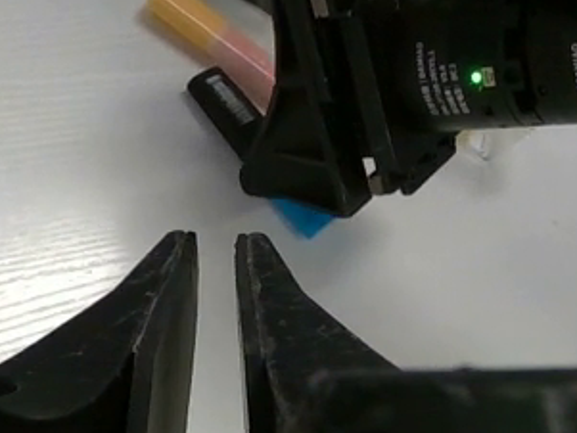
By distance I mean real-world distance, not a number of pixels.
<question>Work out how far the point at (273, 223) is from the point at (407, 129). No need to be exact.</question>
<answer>106 mm.</answer>
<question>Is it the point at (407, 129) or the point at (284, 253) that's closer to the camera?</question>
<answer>The point at (407, 129).</answer>
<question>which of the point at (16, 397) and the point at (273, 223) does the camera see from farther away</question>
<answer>The point at (273, 223).</answer>
